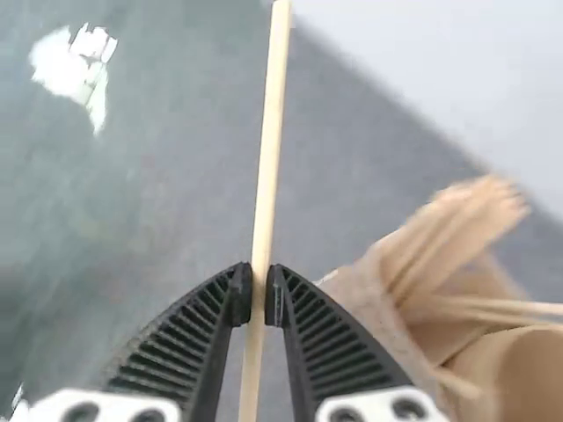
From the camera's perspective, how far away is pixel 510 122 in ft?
1.32

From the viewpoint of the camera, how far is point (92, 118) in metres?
0.37

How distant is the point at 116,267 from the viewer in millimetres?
331

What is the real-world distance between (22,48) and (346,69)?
1.085 feet

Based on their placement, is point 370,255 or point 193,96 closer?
point 370,255

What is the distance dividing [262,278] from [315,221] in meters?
0.26

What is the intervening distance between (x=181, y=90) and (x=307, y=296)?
341 mm

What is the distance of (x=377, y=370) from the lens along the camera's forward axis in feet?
0.28

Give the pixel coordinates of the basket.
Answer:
(396, 300)

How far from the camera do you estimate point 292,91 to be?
0.43 m

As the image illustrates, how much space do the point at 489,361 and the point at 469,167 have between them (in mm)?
292

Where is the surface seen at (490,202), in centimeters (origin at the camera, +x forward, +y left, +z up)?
(21.3, -10.7, 0.5)

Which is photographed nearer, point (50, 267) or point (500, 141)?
point (50, 267)

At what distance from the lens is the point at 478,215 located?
0.22m

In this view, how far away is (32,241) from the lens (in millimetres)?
322

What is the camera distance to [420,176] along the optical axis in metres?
0.43

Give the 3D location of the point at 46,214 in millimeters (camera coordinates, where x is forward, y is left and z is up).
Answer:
(332, 203, -2)

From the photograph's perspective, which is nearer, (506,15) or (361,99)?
(506,15)
